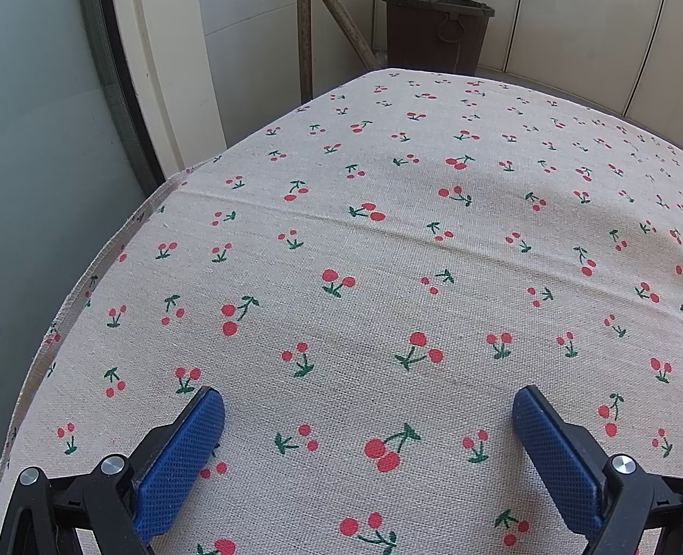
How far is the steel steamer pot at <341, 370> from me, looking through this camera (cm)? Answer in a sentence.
I don't see a steel steamer pot.
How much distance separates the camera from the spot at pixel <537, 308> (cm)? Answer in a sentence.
The camera sees the spot at pixel <537, 308> at a depth of 13.1 centimetres.
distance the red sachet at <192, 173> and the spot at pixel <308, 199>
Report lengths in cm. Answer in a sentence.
This image doesn't seem to have a red sachet in it.
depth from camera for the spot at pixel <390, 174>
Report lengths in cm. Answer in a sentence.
Measured from the camera, the spot at pixel <390, 174> is 18.2 centimetres away.
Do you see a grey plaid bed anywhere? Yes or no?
no
